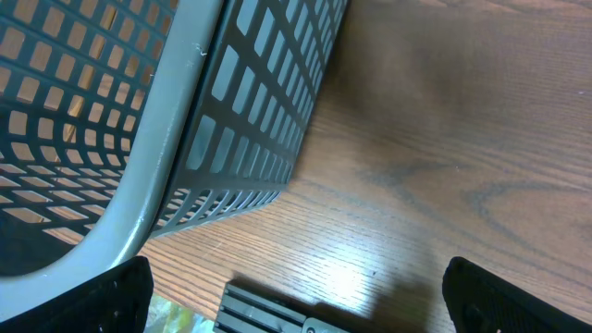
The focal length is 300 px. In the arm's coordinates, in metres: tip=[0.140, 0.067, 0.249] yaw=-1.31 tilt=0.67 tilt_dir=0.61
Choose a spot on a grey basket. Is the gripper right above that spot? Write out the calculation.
Grey basket: at (215, 129)
Where the gripper would land: (355, 234)
Error right in the image ≈ -0.047 m
Error up in the image ≈ 0.058 m
Image right, in the arm's axes = (cos(yaw), sin(yaw)) = (cos(-1.31), sin(-1.31)) = (0.258, -0.966)
Image up, in the arm's axes = (-sin(yaw), cos(yaw)) = (0.966, 0.258)
Move = error right × image right + error up × image up = -0.047 × (0.258, -0.966) + 0.058 × (0.966, 0.258) = (0.044, 0.060) m
Target = tip + move = (0.140, 0.067) + (0.044, 0.060) = (0.184, 0.127) m
Length of the move = √(0.044² + 0.060²) = 0.074 m
Lined up (within 0.02 m)? 0.074 ≥ 0.02, so no
